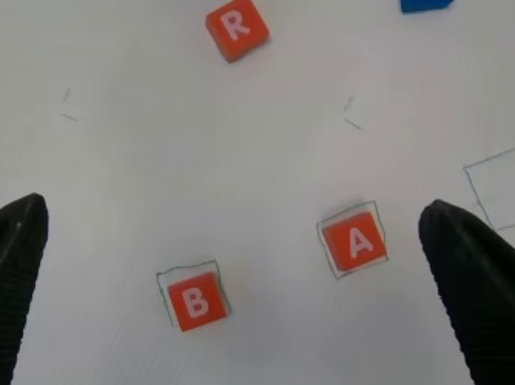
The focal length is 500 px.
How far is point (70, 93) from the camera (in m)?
0.323
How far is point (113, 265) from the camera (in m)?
0.322
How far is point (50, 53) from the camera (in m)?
0.323
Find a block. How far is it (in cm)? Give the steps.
Pixel: (236, 25)
Edge pixels: (224, 6), (250, 50)
Apparent span = √((250 − 224)² + (50 − 6)²) = 51 px
Actual span ≈ 3.1 cm
Distance = focal length × actual span ÷ apparent span = 500 × 3.1 ÷ 51 = 30.4 cm
